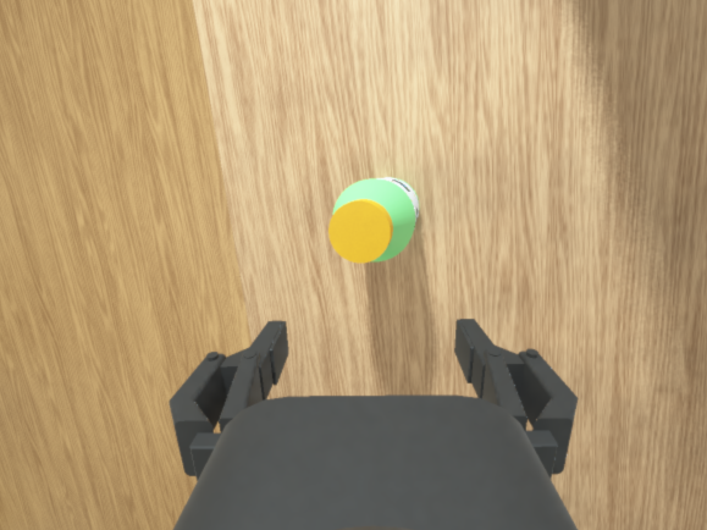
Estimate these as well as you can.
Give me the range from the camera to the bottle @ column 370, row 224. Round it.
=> 17 centimeters
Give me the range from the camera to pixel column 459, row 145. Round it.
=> 27 centimeters
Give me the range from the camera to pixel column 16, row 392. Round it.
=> 147 centimeters
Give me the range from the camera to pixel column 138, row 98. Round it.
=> 106 centimeters
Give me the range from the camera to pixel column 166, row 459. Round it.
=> 139 centimeters
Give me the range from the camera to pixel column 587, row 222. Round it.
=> 27 centimeters
